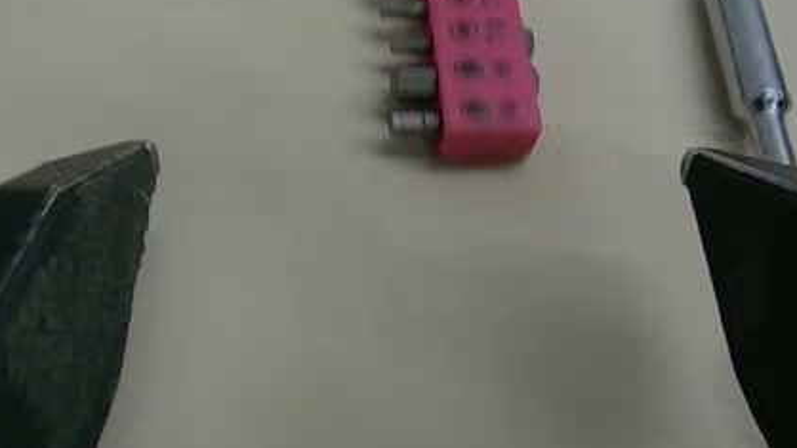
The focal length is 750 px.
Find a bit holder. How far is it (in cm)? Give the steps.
Pixel: (456, 35)
Endpoints: (390, 48), (529, 29)
Span in pixels = sqrt((529 - 390)^2 + (48 - 29)^2) = 140 px
True span ≈ 2.2 cm
Depth = focal length * true span / span in pixels = 750 * 2.2 / 140 = 11.8 cm
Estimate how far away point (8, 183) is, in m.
0.073
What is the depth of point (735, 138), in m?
0.120
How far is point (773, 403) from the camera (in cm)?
7.6
